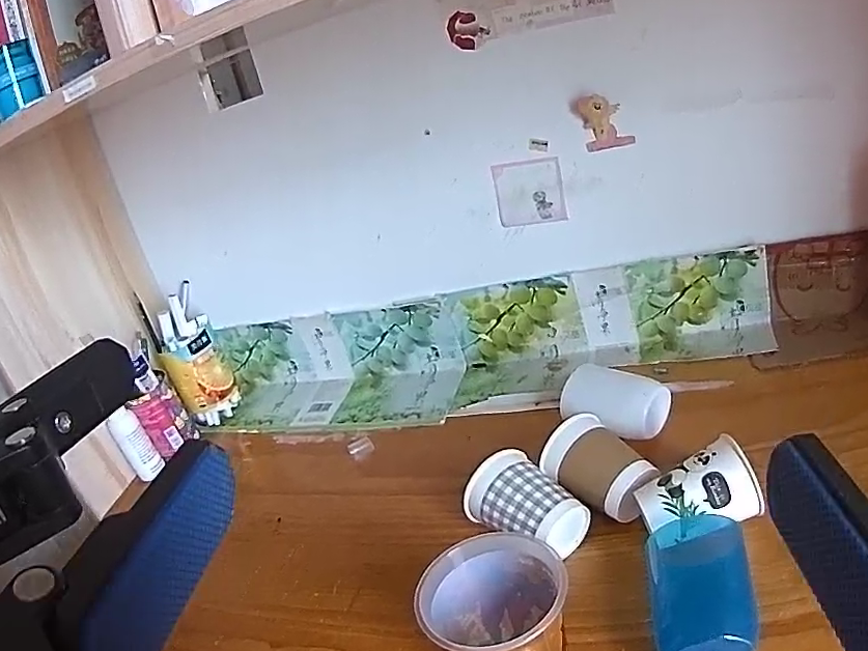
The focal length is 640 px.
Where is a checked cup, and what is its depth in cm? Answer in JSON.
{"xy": [525, 500], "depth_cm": 47.0}
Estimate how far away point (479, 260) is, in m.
0.719
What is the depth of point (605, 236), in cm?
68.0
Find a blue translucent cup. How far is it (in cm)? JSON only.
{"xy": [701, 592], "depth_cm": 35.4}
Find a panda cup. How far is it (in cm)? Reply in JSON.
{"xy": [701, 489], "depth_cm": 43.1}
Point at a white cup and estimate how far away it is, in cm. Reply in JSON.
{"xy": [617, 397], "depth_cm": 57.1}
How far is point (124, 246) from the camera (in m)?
0.771
